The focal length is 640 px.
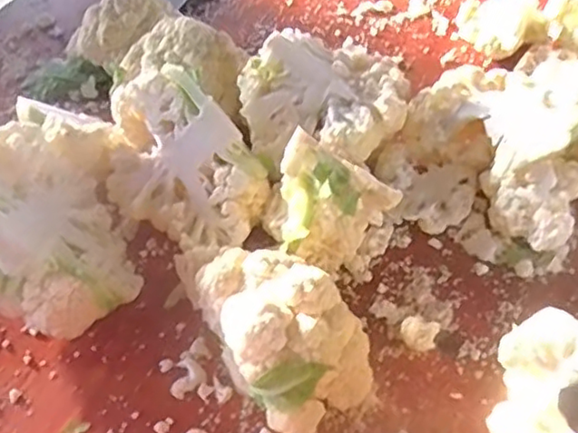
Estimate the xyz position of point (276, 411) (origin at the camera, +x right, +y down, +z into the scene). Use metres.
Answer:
(-0.009, 0.133, 0.434)

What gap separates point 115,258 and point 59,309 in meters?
0.066

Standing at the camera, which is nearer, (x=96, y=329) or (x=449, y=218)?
(x=96, y=329)

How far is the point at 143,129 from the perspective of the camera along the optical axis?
1.859 feet

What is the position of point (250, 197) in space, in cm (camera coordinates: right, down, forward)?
(-3.2, -1.6, 53.6)

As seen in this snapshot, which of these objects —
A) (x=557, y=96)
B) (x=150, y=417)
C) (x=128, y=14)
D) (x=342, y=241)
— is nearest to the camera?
(x=150, y=417)

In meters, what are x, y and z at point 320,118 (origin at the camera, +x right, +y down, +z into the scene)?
(0.029, -0.089, 0.587)

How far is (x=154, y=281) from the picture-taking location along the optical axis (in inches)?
21.59

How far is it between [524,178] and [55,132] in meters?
0.402

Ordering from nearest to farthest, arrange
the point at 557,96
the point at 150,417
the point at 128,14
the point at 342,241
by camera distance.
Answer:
the point at 150,417, the point at 342,241, the point at 557,96, the point at 128,14

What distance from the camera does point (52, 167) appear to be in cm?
53.2

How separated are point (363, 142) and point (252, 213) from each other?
0.378 feet

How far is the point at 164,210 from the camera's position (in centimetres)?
53.6

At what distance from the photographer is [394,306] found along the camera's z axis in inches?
20.70

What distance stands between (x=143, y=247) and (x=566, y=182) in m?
0.370

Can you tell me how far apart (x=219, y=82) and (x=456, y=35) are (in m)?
0.341

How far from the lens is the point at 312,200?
1.623 ft

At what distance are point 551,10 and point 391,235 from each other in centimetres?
40.8

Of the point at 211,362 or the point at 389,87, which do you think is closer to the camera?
the point at 211,362

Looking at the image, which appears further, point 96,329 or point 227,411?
point 96,329

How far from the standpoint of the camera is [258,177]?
53.6cm

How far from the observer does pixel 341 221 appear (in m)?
0.501

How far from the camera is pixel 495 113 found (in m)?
0.576
